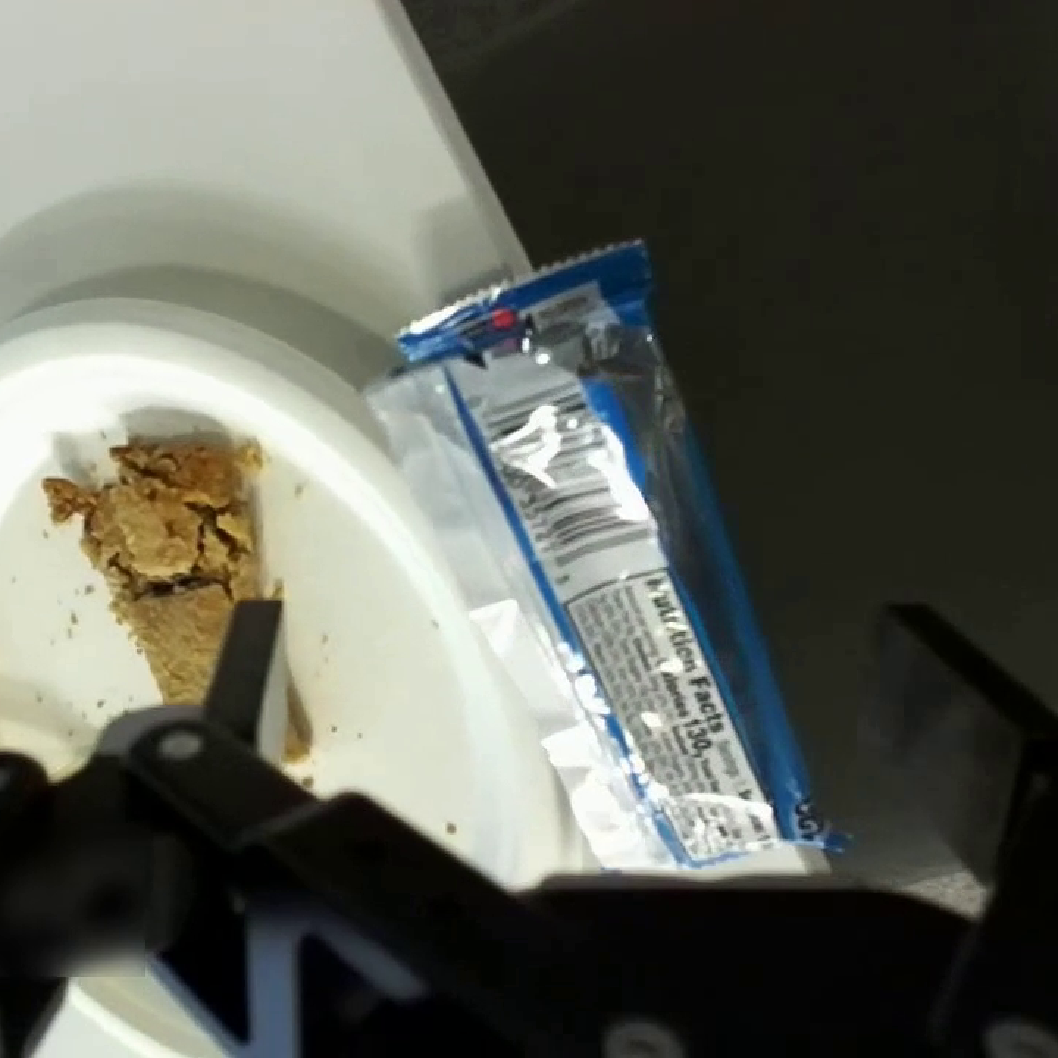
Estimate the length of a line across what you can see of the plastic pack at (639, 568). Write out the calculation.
Physical span ≈ 4.7 cm
Edge pixels: (476, 619), (727, 542)
Span in the image = √((727 − 476)² + (619 − 542)²) = 263 px
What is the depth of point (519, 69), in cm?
21.5
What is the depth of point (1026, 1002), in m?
0.07
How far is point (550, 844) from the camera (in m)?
0.23
